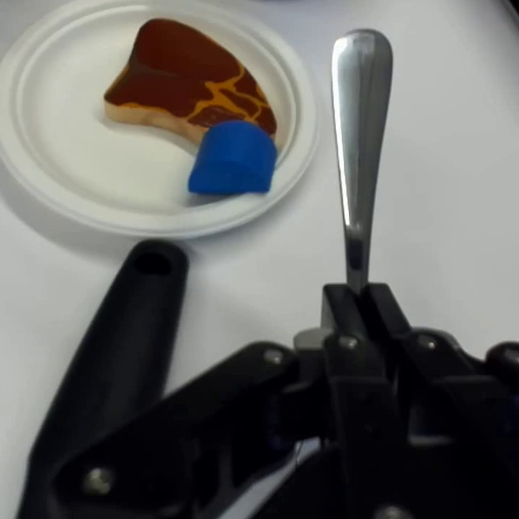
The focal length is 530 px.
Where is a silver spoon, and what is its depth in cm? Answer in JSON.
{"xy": [363, 123], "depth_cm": 16.4}
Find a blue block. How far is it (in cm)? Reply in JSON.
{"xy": [233, 158], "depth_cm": 22.1}
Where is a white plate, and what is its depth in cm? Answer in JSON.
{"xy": [74, 165], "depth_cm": 24.0}
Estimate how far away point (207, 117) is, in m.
0.250
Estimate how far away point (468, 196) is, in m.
0.270
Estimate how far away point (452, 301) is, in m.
0.240
